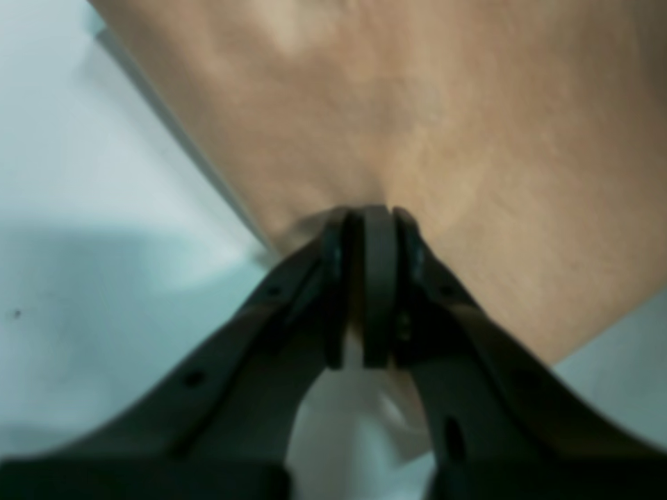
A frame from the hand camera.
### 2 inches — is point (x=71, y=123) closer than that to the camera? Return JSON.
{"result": false}

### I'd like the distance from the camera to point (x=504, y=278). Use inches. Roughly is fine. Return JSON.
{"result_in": 5}

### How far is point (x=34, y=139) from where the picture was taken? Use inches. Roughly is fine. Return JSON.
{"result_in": 5}

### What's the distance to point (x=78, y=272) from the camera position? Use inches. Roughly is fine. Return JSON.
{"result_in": 5}

